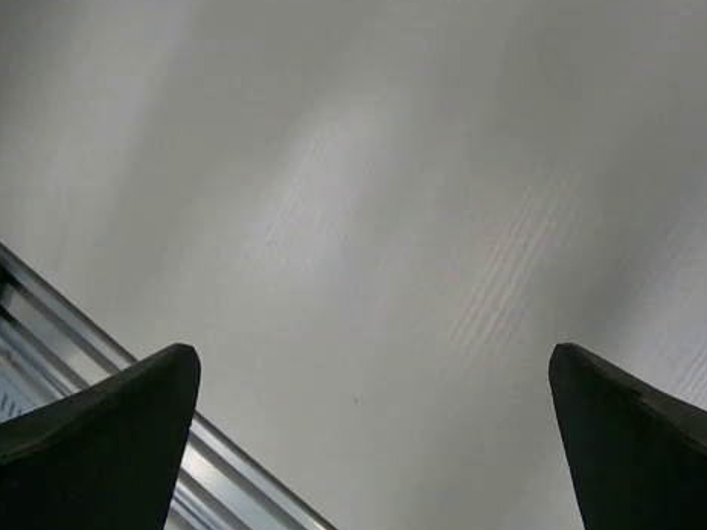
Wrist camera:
The camera is separated from the spot at pixel (233, 81) by 40 cm.
The camera is separated from the spot at pixel (172, 294) by 43 cm.
The camera is separated from the spot at pixel (444, 52) by 34 cm.
The camera is separated from the spot at pixel (506, 128) by 32 cm.
The camera is separated from the spot at pixel (631, 399) by 10 cm.
The camera is separated from the spot at pixel (34, 276) by 50 cm.
The spot at pixel (316, 358) appears at a camera distance of 38 cm.
